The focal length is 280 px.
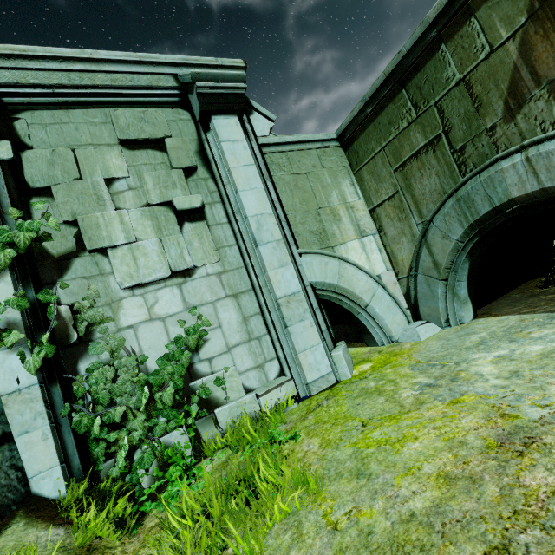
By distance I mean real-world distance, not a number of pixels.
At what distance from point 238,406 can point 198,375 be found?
28.3 inches

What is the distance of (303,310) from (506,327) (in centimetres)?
311

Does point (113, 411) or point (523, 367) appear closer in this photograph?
point (523, 367)

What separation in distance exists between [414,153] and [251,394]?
5020 mm

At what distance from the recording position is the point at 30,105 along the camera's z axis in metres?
4.02

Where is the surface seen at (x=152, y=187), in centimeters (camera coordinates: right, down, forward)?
(-194, -139, 430)

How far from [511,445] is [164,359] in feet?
12.0

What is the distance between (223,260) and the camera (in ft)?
15.0

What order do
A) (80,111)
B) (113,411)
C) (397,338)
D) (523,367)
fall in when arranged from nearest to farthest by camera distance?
(523,367)
(113,411)
(80,111)
(397,338)

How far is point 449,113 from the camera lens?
4.40 metres

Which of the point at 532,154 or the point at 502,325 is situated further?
the point at 502,325

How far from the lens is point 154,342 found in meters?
3.92

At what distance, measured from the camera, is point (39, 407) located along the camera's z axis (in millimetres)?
3004

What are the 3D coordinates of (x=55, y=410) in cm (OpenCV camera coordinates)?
(-251, 151, 314)

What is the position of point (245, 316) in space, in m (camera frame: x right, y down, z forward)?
(-0.51, 0.64, 4.48)

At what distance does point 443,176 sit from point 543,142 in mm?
1350

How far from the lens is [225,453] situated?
3.46 m

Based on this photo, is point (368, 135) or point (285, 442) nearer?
point (285, 442)

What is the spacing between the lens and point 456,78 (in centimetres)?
420

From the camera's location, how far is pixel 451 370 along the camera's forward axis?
3490 millimetres

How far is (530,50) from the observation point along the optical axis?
3441 mm

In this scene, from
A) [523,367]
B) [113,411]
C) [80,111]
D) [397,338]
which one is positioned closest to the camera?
[523,367]

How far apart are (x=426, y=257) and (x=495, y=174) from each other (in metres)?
1.72
